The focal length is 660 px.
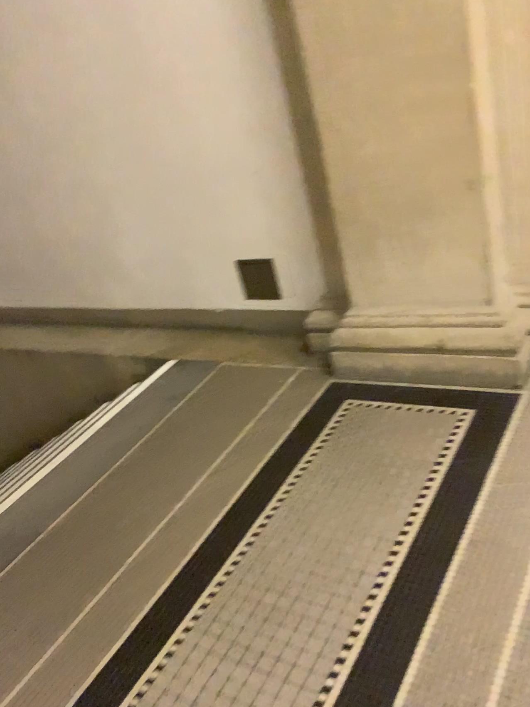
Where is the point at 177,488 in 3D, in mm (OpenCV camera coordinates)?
(-307, 476, 2306)

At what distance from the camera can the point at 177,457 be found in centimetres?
249

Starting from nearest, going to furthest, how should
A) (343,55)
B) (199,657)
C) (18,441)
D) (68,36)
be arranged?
(199,657) → (343,55) → (68,36) → (18,441)

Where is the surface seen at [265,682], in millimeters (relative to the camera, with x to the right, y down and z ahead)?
(0, 772, 1540)

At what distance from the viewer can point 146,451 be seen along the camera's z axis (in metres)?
2.59

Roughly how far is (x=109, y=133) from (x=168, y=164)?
35 centimetres

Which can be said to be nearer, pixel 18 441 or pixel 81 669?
pixel 81 669

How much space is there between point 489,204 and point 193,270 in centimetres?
156

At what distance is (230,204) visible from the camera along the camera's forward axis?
3.00 meters

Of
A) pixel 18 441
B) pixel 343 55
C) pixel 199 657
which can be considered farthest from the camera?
pixel 18 441

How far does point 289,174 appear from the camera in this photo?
2774mm

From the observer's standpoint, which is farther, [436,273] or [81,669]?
[436,273]

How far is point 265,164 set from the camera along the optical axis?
2806 millimetres

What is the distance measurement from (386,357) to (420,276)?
341 millimetres

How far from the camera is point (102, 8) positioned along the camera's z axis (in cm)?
283

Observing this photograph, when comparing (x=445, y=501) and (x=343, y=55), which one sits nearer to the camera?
(x=445, y=501)

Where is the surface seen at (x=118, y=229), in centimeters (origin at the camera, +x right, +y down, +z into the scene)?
(-77, -65, 345)

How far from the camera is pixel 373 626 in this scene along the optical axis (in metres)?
1.61

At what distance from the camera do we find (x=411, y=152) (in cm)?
218

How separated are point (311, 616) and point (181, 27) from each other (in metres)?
2.29

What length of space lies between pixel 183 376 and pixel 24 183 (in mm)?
1521

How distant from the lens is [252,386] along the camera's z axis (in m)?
2.85

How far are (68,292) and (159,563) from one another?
7.76 ft
